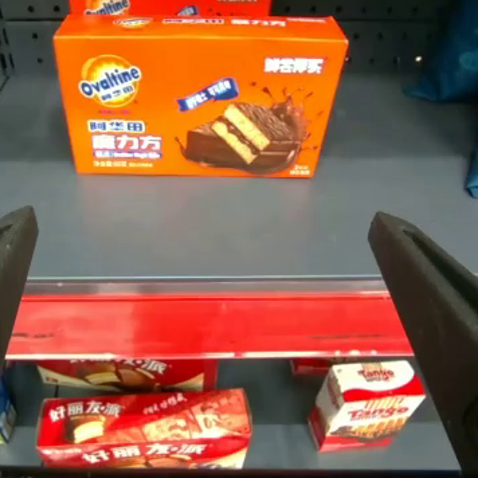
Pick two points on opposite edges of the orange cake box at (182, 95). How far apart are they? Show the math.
True size ~ 17.7 cm
Edges: (61, 94), (333, 97)
Size in pixels = sqrt((333 - 61)**2 + (97 - 94)**2) = 272 px
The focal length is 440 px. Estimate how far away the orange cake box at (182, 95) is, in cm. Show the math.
Depth = focal length * true size / size in pixels = 440 * 17.7 / 272 = 28.6 cm
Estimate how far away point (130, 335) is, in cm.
25.7
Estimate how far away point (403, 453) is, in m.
0.57
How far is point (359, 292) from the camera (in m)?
0.26
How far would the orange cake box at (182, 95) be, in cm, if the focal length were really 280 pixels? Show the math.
Depth = focal length * true size / size in pixels = 280 * 17.7 / 272 = 18.2 cm
